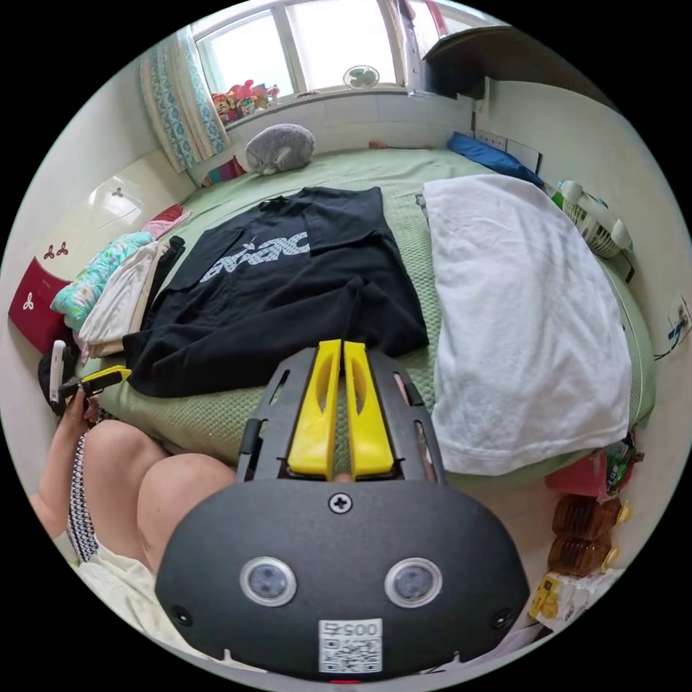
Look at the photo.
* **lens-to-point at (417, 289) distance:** 259 millimetres
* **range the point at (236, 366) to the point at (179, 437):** 199 millimetres
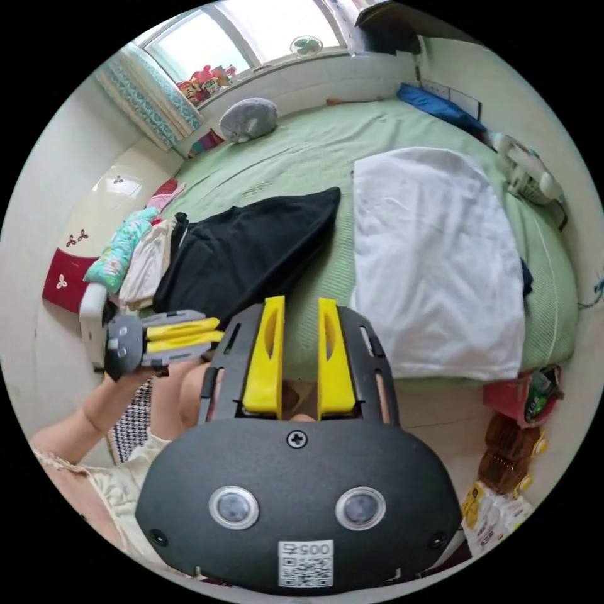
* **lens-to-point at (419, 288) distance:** 199 millimetres
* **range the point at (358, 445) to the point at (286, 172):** 688 millimetres
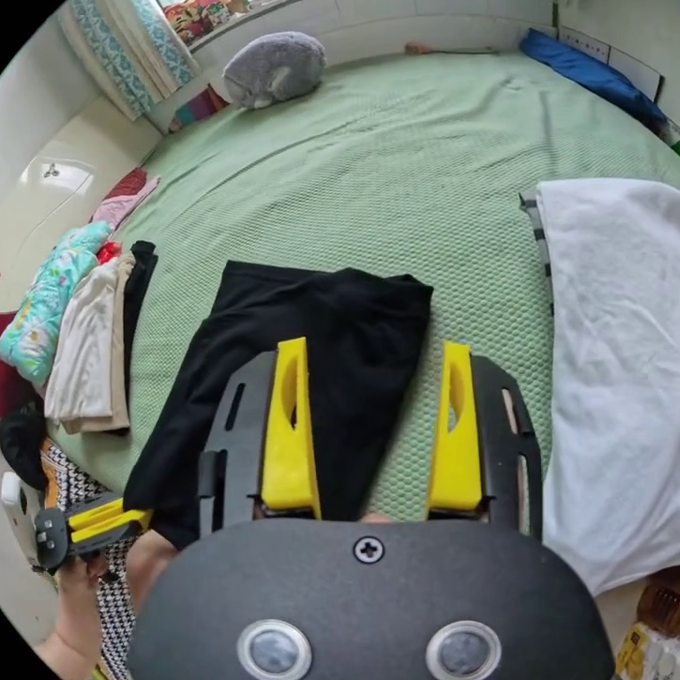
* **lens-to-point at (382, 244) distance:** 317 millimetres
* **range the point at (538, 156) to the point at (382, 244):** 330 millimetres
